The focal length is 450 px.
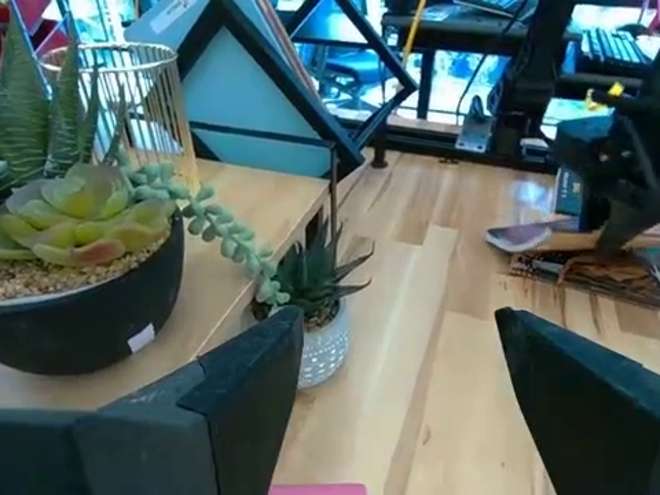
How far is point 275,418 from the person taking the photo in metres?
0.086

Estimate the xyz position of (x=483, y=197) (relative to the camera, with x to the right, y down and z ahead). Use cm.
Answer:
(23.7, -7.7, 67.0)

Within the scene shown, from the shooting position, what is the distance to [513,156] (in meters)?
0.749

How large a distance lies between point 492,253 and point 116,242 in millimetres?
469

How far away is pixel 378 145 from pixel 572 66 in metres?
0.604

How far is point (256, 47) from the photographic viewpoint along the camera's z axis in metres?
0.382

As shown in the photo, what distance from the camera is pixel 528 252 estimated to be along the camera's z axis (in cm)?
53.2

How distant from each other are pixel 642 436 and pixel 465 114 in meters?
0.920

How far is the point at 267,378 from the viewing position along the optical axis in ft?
0.261

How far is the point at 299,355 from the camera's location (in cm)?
10.1

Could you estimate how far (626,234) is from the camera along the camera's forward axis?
1.351ft

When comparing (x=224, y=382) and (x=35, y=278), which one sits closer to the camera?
(x=224, y=382)

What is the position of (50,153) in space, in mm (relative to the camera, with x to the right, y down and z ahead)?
(-121, -41, 202)

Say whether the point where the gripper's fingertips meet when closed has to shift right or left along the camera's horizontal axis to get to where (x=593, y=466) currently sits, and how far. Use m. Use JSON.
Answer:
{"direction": "right", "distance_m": 0.024}

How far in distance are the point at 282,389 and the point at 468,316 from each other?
0.405 metres

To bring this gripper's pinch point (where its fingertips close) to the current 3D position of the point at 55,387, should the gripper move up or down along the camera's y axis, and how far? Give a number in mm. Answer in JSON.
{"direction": "down", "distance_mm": 43}

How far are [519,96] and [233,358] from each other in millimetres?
720

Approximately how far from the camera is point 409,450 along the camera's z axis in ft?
1.122

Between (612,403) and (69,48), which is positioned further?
(69,48)

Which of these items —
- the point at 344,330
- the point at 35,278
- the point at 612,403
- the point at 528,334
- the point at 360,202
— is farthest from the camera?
the point at 360,202

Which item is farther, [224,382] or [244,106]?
[244,106]

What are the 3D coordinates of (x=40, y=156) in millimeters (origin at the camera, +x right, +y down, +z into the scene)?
(-125, -39, 202)

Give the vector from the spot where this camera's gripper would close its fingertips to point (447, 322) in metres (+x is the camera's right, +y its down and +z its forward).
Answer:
(0.103, 0.058, 0.345)

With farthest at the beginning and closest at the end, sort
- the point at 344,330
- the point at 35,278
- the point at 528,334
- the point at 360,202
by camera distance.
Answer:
1. the point at 360,202
2. the point at 344,330
3. the point at 35,278
4. the point at 528,334

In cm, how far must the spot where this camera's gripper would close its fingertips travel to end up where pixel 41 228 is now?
14.9

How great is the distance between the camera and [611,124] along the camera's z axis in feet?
1.256
